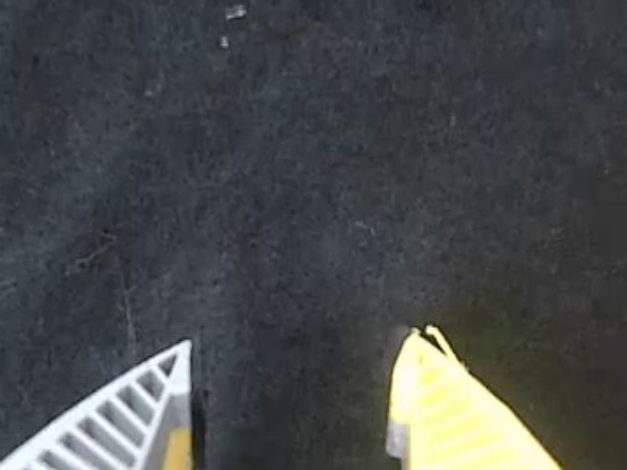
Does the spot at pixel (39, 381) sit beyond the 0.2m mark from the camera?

No

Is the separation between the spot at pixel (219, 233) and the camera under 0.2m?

Yes

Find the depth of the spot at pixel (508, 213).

~0.16m

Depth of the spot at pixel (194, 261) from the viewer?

~0.15m

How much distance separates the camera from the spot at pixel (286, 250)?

~0.16m

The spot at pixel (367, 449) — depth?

~0.15m

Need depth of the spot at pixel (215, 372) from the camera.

~0.15m

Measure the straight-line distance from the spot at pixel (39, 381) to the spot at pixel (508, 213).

~0.10m

